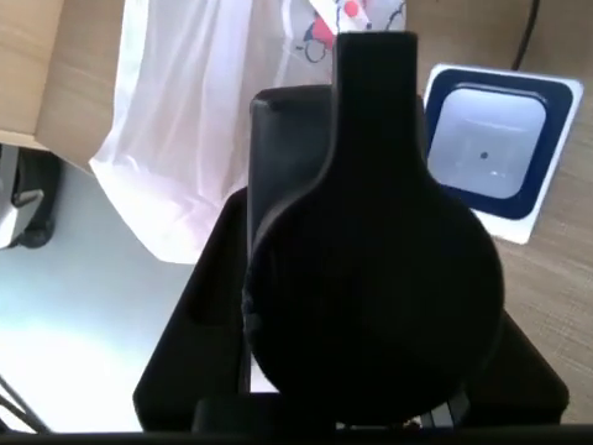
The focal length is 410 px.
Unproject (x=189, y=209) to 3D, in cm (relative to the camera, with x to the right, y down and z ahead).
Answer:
(-10.0, -1.2, 37.6)

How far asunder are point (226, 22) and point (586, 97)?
1.025 ft

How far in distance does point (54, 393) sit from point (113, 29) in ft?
5.938

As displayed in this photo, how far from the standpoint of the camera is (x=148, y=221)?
0.347 meters

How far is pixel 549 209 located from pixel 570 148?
46 millimetres

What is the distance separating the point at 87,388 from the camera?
1.665 metres

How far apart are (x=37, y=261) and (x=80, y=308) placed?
1.256ft

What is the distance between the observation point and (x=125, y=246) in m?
1.564

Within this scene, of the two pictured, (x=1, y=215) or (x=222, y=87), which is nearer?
(x=222, y=87)

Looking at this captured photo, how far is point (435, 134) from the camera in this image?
11.40 inches

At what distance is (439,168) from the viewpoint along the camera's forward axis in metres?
0.291

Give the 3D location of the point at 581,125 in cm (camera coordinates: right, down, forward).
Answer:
(20.8, -7.1, 30.0)

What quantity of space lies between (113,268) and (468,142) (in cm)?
158.8

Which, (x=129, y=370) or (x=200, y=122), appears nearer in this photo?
(x=200, y=122)

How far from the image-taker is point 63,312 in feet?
5.717

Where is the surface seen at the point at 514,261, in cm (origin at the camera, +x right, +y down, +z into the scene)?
(16.9, 3.0, 31.8)

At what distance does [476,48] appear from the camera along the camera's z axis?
1.088 ft

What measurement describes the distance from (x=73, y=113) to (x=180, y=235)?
0.376 meters

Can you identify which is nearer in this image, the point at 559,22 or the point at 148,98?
the point at 559,22

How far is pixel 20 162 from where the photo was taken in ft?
5.006

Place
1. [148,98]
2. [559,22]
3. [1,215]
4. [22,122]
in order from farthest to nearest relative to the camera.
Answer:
[1,215]
[22,122]
[148,98]
[559,22]

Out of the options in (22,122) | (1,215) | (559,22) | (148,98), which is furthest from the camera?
(1,215)

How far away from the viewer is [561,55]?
1.002 ft
